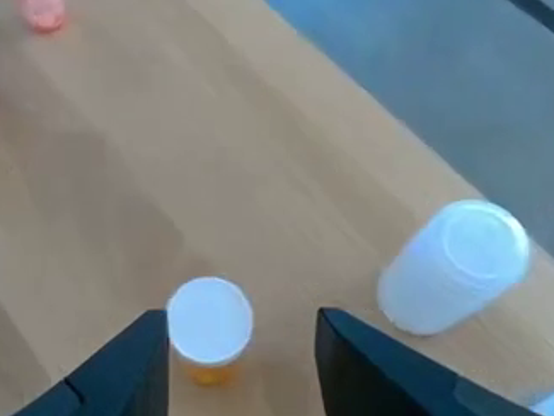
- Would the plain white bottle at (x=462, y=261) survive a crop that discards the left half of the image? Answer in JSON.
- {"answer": "yes"}
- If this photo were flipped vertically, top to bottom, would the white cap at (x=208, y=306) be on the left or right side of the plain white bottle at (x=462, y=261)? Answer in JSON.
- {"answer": "left"}
